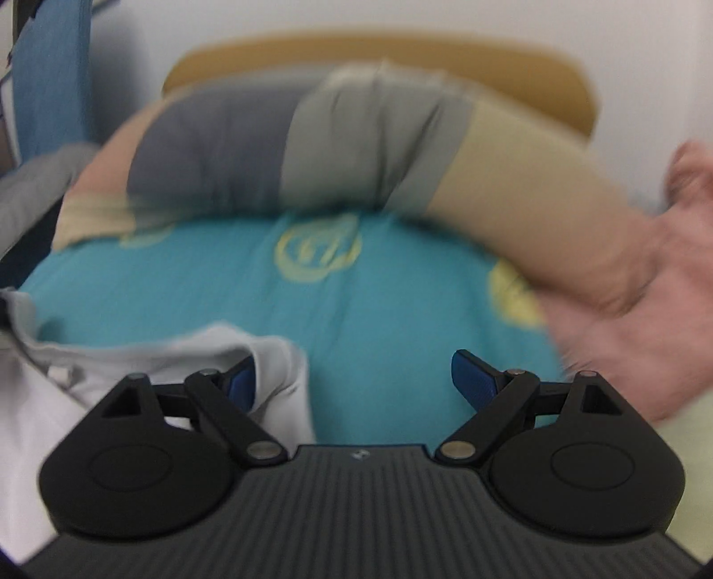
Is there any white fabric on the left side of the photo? Yes, there is.
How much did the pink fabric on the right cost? The photo can't show what the pink fabric cost.
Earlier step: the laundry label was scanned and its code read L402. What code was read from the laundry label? The code read from the laundry label was L402.
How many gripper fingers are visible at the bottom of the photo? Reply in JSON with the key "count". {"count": 2}
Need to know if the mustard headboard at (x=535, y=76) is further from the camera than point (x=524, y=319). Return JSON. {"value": true}
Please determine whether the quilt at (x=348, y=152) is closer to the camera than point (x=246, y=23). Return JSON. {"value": true}
